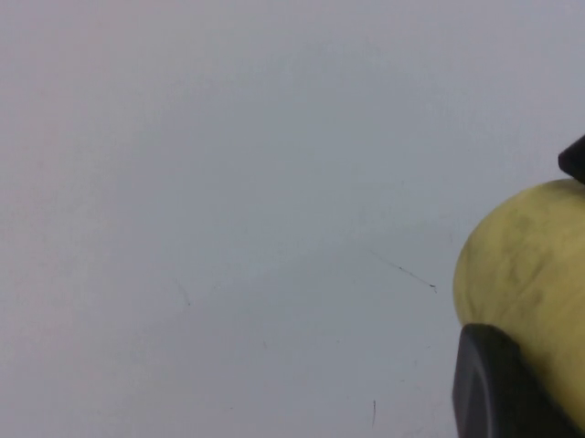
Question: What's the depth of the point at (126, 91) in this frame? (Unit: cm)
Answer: Roughly 46.7 cm from the viewpoint.

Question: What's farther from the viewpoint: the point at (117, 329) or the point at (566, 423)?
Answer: I'd go with the point at (117, 329).

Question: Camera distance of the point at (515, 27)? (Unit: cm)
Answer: Estimated at 49.9 cm.

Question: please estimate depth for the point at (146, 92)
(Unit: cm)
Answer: The point at (146, 92) sits about 47.0 cm away.

